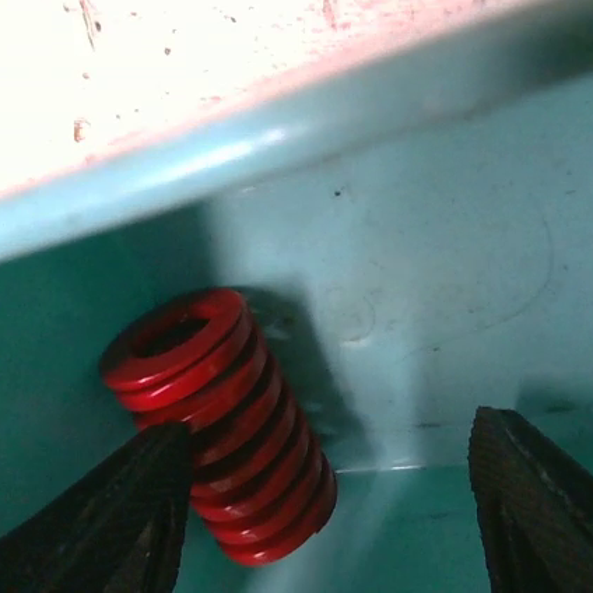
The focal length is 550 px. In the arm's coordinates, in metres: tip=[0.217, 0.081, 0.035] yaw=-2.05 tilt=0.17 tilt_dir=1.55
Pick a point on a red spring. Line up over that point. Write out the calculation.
Red spring: pixel (195, 362)
Where the gripper would land: (339, 352)
Error right in the image ≈ -0.024 m
Error up in the image ≈ 0.010 m
Image right, in the arm's axes = (cos(yaw), sin(yaw)) = (cos(-2.05), sin(-2.05)) = (-0.461, -0.887)
Image up, in the arm's axes = (-sin(yaw), cos(yaw)) = (0.887, -0.461)
Move = error right × image right + error up × image up = -0.024 × (-0.461, -0.887) + 0.010 × (0.887, -0.461) = (0.020, 0.017) m
New position = tip + move = (0.217, 0.081) + (0.020, 0.017) = (0.237, 0.098) m
Distance to move = √(0.020² + 0.017²) = 0.026 m
Lined up before moving (within 0.02 m)? 0.026 ≥ 0.02, so no
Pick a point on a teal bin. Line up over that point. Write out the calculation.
Teal bin: pixel (508, 214)
Where the gripper would land: (339, 352)
Error right in the image ≈ 0.029 m
Error up in the image ≈ 0.034 m
Image right, in the arm's axes = (cos(yaw), sin(yaw)) = (cos(-2.05), sin(-2.05)) = (-0.461, -0.887)
Image up, in the arm's axes = (-sin(yaw), cos(yaw)) = (0.887, -0.461)
Move = error right × image right + error up × image up = 0.029 × (-0.461, -0.887) + 0.034 × (0.887, -0.461) = (0.017, -0.041) m
New position = tip + move = (0.217, 0.081) + (0.017, -0.041) = (0.234, 0.040) m
Distance to move = √(0.017² + (-0.041)²) = 0.044 m
Lined up before moving (within 0.02 m)? 0.044 ≥ 0.02, so no
